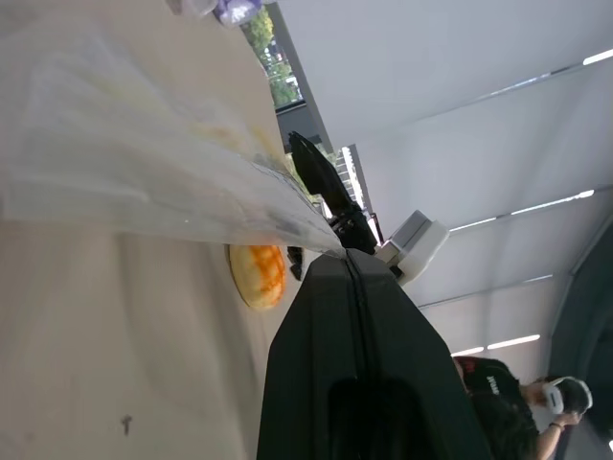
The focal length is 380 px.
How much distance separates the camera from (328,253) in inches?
3.84

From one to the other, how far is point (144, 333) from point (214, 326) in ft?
0.27

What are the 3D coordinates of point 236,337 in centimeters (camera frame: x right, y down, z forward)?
(-5.9, 8.7, 30.8)

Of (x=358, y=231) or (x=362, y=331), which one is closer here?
(x=362, y=331)

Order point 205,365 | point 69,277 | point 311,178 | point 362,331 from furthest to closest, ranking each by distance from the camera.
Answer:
point 311,178
point 205,365
point 69,277
point 362,331

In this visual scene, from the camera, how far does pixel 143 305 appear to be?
0.661 ft

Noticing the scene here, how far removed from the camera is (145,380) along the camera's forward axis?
0.19m

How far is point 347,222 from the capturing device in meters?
0.34

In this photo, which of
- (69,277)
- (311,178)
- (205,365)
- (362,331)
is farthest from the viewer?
(311,178)

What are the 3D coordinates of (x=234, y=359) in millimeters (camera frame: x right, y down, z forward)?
(-57, 100, 294)

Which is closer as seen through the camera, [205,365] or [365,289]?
[365,289]

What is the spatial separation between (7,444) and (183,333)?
4.59 inches

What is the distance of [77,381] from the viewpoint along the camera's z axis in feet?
0.49

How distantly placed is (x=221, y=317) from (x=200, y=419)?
0.262 feet

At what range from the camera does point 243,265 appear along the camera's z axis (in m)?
0.34

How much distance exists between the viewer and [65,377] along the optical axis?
14.4 cm

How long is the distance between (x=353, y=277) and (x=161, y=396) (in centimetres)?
16.7

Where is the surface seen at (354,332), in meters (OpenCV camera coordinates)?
(0.008, 0.017, 0.065)

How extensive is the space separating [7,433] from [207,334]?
14.6 cm

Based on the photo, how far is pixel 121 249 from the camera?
195 millimetres

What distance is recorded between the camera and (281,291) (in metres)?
0.38

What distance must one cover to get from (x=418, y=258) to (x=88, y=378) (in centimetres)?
20.7
